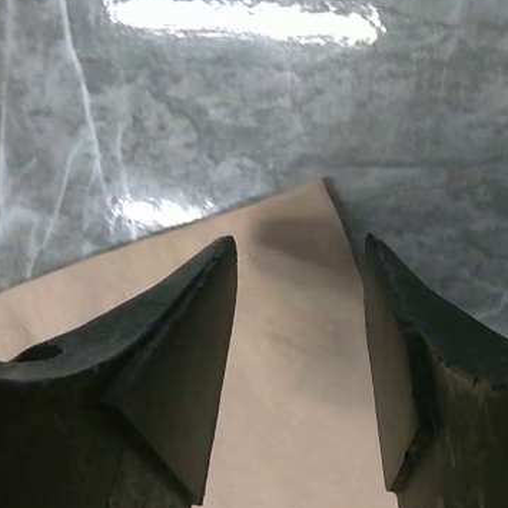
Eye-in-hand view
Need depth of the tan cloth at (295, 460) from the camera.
About 18.3 cm.
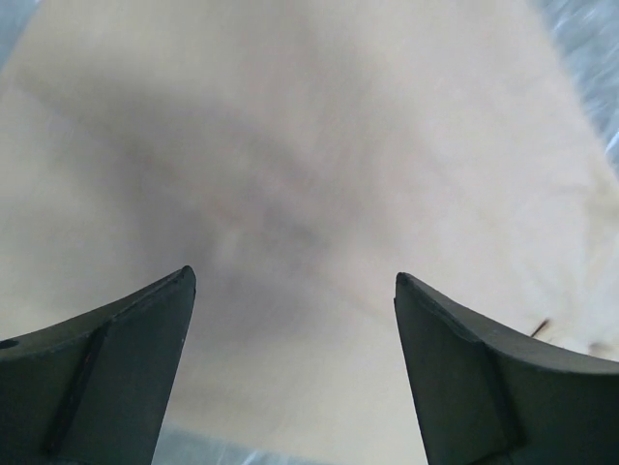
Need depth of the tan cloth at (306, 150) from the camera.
About 20.3 cm.
